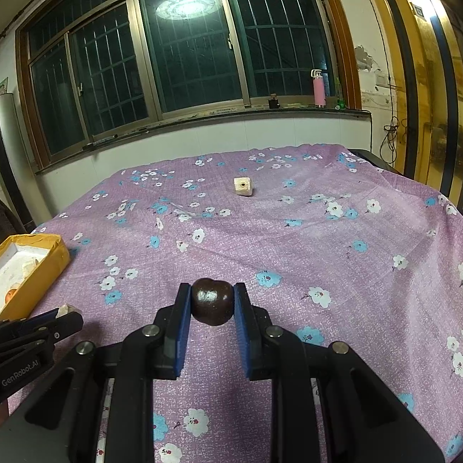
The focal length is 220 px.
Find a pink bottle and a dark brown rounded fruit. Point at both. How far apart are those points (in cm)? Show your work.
Pink bottle: pixel (318, 88), depth ≈ 92.9 cm
Dark brown rounded fruit: pixel (212, 301), depth ≈ 11.0 cm
Gap across the image ≈ 106.7 cm
Depth gap = 92.9 - 11.0 = 81.9 cm
Total distance = sqrt(gap across the image^2 + depth gap^2) = sqrt(106.7^2 + 81.9^2) = 134.5 cm
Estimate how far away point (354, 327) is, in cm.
14.1
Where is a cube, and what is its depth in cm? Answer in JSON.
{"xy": [243, 186], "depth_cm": 36.4}
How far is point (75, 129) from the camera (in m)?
1.475
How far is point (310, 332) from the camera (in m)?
0.152
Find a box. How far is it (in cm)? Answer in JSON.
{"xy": [35, 282], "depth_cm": 22.7}
